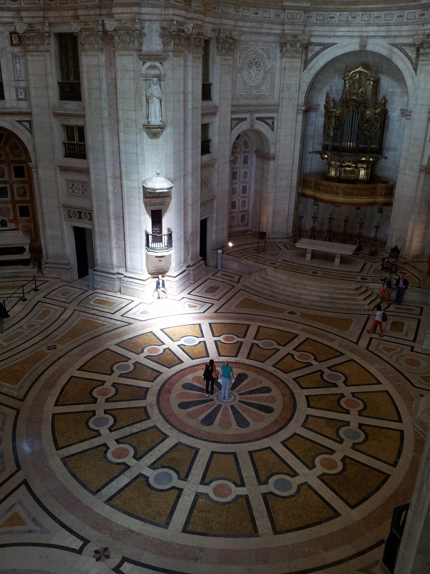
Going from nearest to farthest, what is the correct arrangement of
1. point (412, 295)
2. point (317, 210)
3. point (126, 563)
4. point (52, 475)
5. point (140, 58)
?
1. point (126, 563)
2. point (52, 475)
3. point (140, 58)
4. point (412, 295)
5. point (317, 210)

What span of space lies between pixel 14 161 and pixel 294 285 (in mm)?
13391

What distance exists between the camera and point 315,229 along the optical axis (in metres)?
26.3

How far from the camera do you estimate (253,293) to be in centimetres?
2064

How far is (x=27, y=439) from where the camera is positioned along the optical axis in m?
12.0

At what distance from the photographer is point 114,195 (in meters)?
18.9

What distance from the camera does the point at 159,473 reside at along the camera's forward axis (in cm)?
1108

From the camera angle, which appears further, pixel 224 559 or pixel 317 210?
pixel 317 210

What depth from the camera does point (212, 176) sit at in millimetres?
22125

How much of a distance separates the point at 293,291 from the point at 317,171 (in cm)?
833

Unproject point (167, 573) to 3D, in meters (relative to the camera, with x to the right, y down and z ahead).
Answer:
(-0.85, 5.15, 8.86)

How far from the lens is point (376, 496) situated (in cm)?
1054

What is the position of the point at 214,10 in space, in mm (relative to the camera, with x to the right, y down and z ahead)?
(-9, -10856, 19391)

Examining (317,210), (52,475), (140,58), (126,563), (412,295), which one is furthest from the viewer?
(317,210)

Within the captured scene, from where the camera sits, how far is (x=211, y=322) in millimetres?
18016

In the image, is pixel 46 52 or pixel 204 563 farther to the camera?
pixel 46 52

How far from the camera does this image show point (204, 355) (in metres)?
15.9

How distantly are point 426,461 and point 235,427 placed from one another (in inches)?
286

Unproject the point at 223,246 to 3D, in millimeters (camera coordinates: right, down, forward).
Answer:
(404, -1974, 23984)

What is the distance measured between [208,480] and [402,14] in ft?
65.4

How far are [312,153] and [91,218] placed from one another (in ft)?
39.1

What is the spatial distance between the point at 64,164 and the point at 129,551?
15008mm

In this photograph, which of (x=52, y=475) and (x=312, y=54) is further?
(x=312, y=54)
